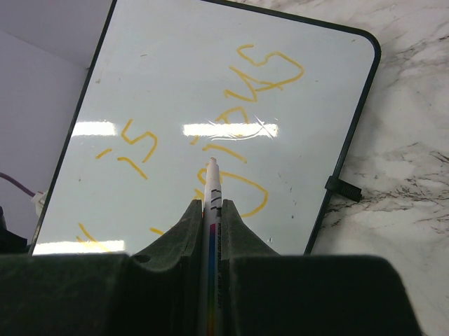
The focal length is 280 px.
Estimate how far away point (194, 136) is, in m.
0.29
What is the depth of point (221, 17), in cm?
29.1
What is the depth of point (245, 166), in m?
0.28
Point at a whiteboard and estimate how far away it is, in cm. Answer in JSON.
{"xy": [195, 80], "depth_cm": 29.4}
